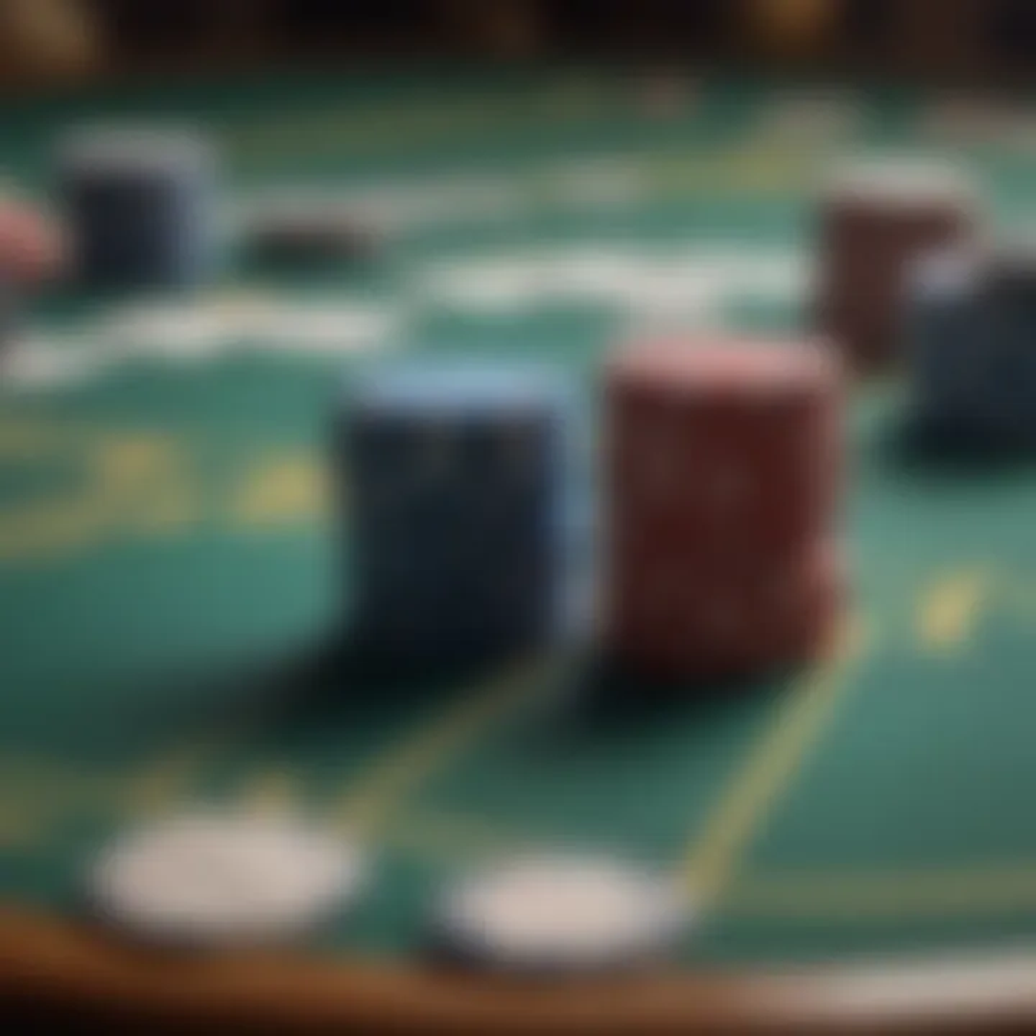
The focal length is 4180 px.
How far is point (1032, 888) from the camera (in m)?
0.600
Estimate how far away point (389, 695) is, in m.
0.680
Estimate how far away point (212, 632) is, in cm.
71.4
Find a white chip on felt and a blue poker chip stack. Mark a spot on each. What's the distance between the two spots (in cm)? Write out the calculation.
White chip on felt: pixel (223, 878), depth ≈ 60.0 cm
Blue poker chip stack: pixel (458, 508), depth ≈ 69.1 cm
Offset across the image ≈ 6.2 cm
Depth offset = 69.1 − 60.0 = 9.1 cm
Distance = √(offset across the image² + depth offset²) = √(6.2² + 9.1²) = 11.0 cm
